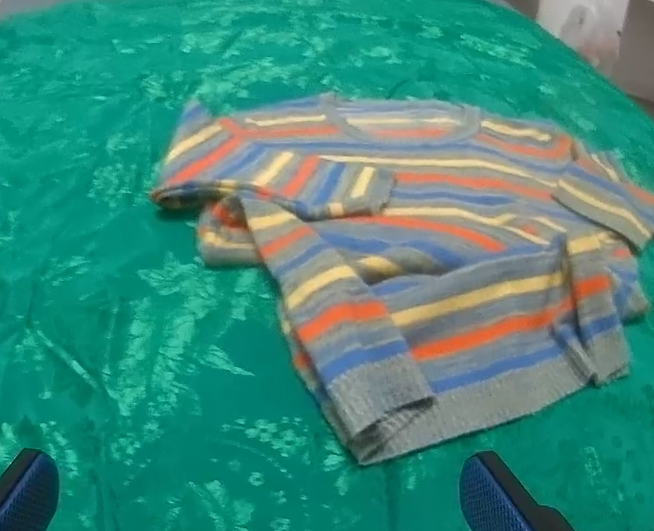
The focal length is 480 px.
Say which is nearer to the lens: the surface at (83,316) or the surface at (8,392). The surface at (8,392)
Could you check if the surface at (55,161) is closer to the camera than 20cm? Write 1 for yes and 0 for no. 0
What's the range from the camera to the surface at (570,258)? About 28.5cm
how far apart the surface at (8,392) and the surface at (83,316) About 7.4cm
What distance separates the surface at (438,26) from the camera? About 77.3cm
